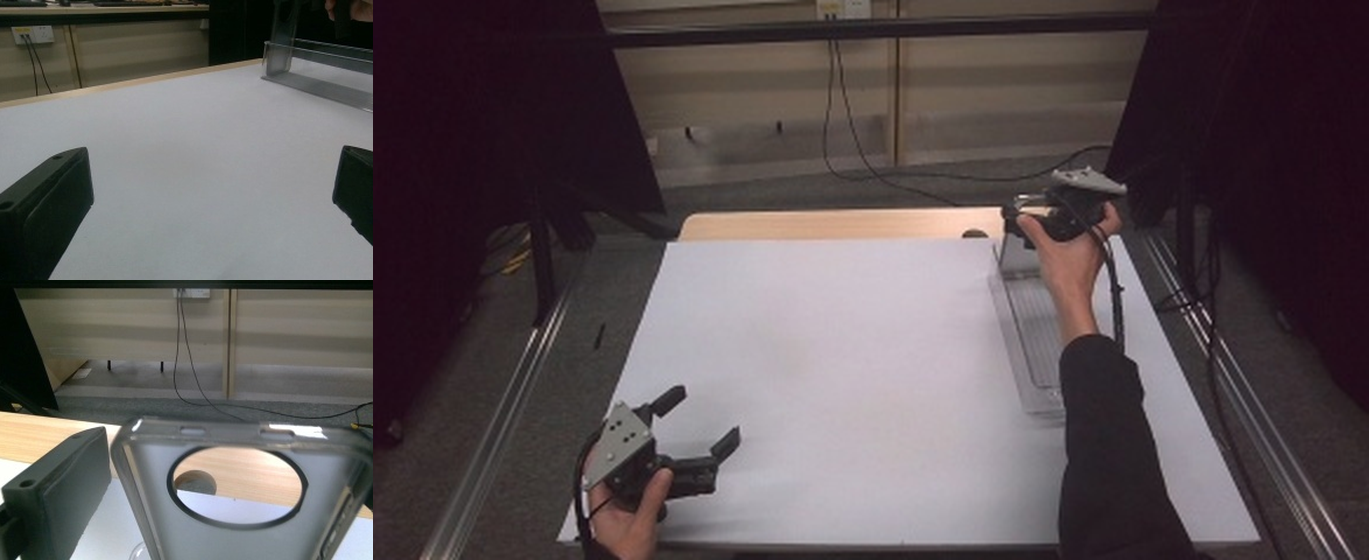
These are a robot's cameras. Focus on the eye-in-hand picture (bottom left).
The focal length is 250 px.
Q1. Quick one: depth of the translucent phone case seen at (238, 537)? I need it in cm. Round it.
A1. About 9 cm from the camera.

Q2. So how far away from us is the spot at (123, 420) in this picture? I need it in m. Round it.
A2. Close to 1.51 m.

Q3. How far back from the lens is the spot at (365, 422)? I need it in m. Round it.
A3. Depth: 1.29 m.

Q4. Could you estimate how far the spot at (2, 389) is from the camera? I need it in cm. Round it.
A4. Close to 131 cm.

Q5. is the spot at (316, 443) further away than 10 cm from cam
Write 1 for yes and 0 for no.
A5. 0

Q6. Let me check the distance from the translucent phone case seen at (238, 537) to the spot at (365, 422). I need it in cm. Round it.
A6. 153 cm or so.

